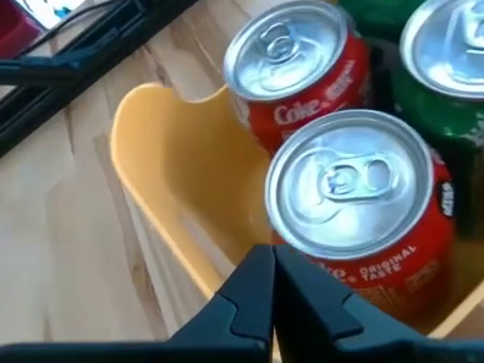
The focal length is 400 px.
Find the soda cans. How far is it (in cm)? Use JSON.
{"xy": [368, 209], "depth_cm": 12.5}
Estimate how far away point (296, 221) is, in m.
0.13
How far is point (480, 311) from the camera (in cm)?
20.3
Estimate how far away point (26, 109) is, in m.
0.48
